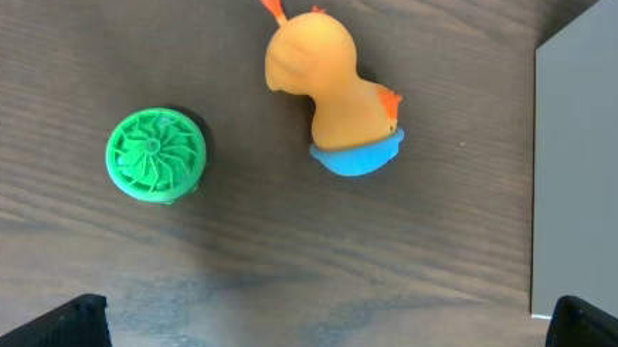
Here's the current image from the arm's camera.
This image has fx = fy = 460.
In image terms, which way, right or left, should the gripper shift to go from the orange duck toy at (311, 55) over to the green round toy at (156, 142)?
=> left
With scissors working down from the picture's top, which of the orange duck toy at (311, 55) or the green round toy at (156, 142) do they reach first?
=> the orange duck toy
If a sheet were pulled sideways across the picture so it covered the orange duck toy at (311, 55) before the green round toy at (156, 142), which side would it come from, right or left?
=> right
